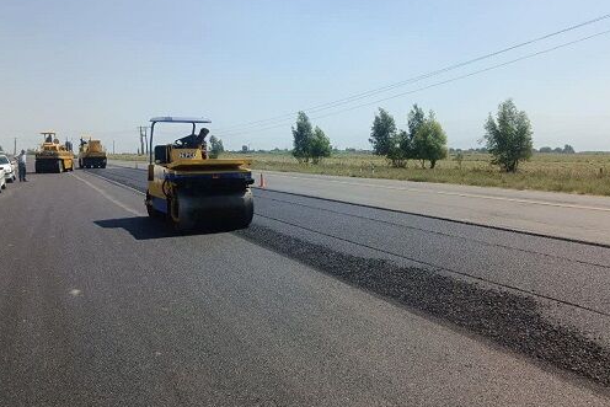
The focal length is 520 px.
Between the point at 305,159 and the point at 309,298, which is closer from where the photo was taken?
the point at 309,298

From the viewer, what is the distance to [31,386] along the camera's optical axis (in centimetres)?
371

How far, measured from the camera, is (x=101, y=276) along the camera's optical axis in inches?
278

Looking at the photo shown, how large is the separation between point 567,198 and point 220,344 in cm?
1771

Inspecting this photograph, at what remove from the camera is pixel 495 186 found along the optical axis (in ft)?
86.8

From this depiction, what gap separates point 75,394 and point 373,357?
230 cm

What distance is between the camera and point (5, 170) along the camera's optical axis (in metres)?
26.8

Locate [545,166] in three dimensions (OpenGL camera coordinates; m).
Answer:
(31.26, 4.79, -68.61)

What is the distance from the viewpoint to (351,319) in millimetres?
5278

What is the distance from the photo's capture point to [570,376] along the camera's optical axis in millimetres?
3969

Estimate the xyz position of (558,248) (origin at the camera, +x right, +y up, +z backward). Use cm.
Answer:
(421, -76, -875)

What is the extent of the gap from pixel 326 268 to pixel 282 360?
3.36 m

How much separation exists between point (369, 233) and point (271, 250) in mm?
2555

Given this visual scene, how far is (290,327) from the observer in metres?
4.99

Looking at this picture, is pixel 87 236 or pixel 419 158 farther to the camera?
pixel 419 158

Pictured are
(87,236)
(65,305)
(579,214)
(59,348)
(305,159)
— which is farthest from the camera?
(305,159)

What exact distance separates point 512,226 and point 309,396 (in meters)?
8.95

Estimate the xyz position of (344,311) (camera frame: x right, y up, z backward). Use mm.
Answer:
(424, -1155, -5523)

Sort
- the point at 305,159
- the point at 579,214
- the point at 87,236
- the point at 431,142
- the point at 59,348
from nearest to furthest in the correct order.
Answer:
the point at 59,348 → the point at 87,236 → the point at 579,214 → the point at 431,142 → the point at 305,159

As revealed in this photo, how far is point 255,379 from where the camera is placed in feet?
12.7

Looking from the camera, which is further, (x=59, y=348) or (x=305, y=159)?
(x=305, y=159)

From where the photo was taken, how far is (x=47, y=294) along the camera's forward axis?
6.09m

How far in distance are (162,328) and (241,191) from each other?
6.63 metres
